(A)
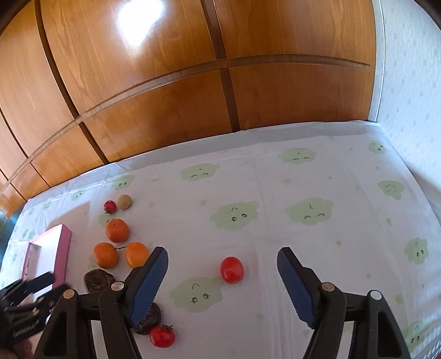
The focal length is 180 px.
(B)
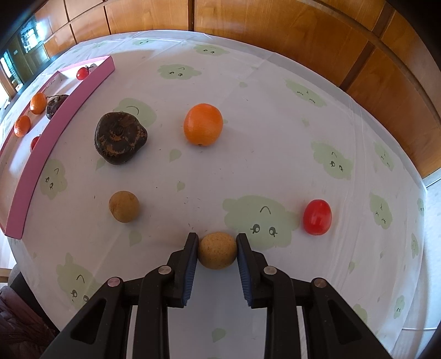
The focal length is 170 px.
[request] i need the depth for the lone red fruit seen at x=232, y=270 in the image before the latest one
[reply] It's 18.0 cm away.
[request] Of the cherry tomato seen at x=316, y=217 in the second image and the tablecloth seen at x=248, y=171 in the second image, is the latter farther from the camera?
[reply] yes
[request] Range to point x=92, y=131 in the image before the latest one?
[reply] About 39.5 cm from the camera.
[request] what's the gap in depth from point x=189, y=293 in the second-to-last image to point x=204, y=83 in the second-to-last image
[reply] Depth difference is 16.2 cm.
